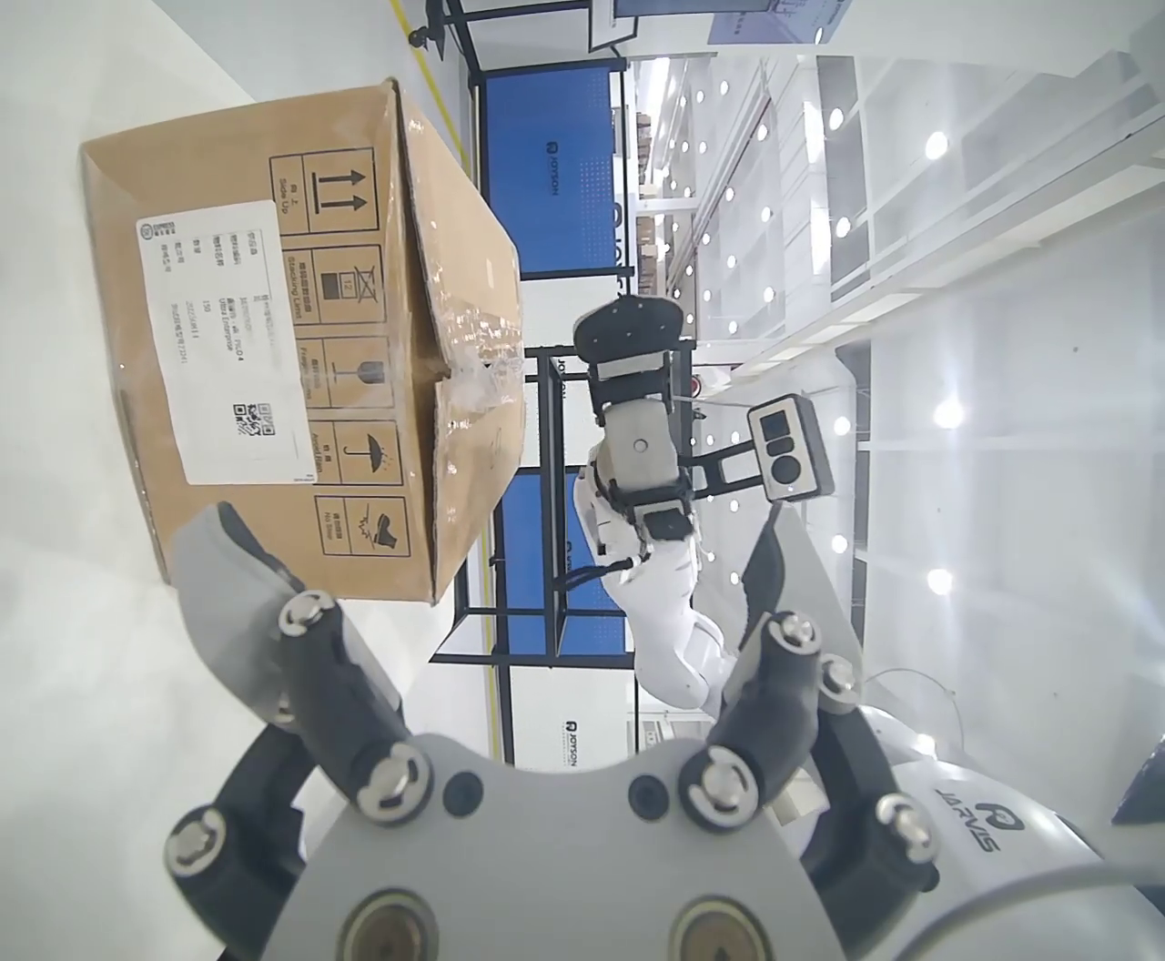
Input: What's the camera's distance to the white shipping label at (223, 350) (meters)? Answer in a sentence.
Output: Seen from the camera, the white shipping label at (223, 350) lies at a depth of 0.198 meters.
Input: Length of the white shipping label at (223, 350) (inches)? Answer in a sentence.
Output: The longest side of the white shipping label at (223, 350) is approximately 5.0 inches.
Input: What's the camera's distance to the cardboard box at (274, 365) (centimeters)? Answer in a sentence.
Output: Seen from the camera, the cardboard box at (274, 365) lies at a depth of 19.8 centimeters.
